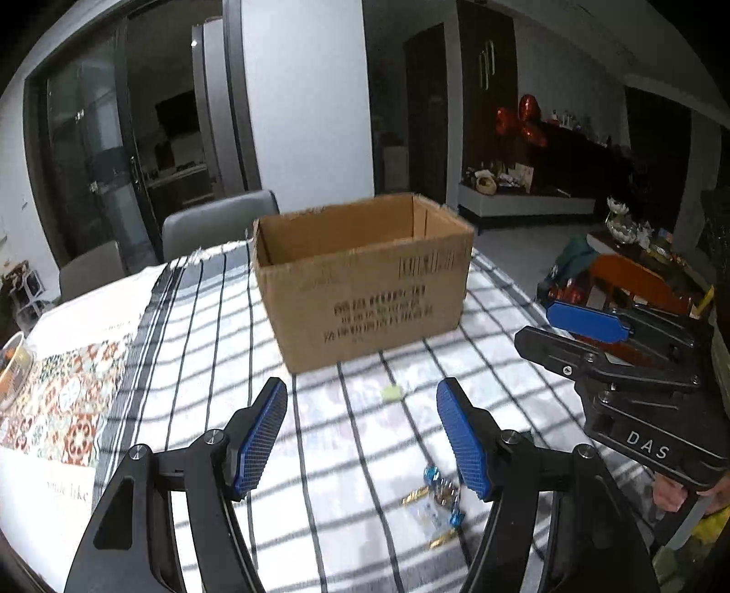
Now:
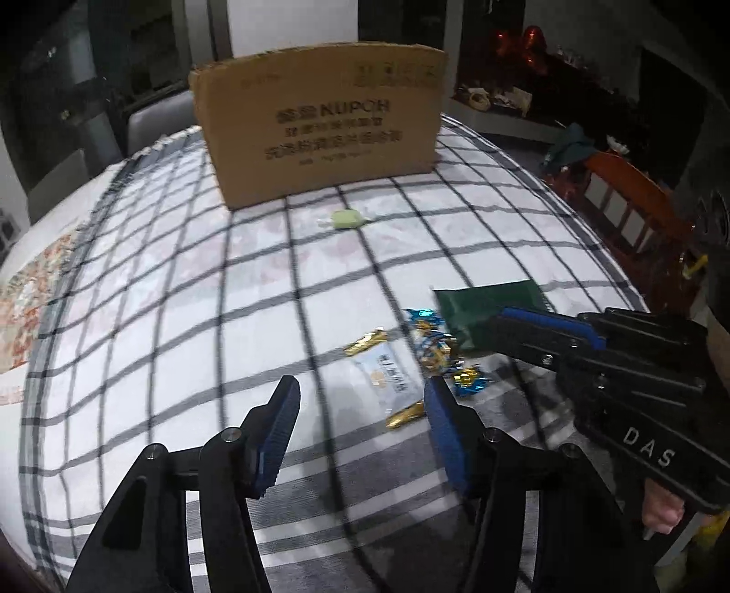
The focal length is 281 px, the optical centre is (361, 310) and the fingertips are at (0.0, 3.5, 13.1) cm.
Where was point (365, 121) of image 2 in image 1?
[405, 304]
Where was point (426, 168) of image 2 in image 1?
[452, 325]
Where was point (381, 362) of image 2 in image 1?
[426, 509]
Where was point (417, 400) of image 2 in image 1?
[449, 530]
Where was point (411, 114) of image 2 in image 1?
[442, 293]
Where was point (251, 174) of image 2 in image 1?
[311, 350]
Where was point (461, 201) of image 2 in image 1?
[482, 360]
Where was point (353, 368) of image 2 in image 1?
[407, 514]
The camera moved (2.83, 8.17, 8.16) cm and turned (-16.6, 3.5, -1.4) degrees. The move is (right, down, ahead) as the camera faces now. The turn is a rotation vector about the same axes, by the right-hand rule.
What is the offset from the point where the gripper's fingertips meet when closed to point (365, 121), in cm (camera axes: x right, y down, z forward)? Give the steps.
Match in image 1: (405, 304)
Lens distortion: too large to triangulate
Estimated depth ≈ 22.0 cm
Right of the camera ≈ 0.3 cm
Down from the camera ≈ -17.7 cm
From the fingertips = (right, down, depth) − fingertips = (0.3, -17.7, 22.0) − (0.0, 3.5, 13.1) = (0.3, -21.2, 8.9) cm
Would closing now pinch that exact spot? no
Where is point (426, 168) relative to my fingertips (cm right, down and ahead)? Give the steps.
Match in image 1: (452, 325)
Lens distortion: too large to triangulate
Estimated depth ≈ 28.8 cm
Right of the camera ≈ 7.4 cm
Down from the camera ≈ -16.4 cm
From the fingertips = (right, down, depth) − fingertips = (7.4, -16.4, 28.8) − (0.0, 3.5, 13.1) = (7.4, -19.9, 15.7) cm
Would closing now pinch that exact spot? no
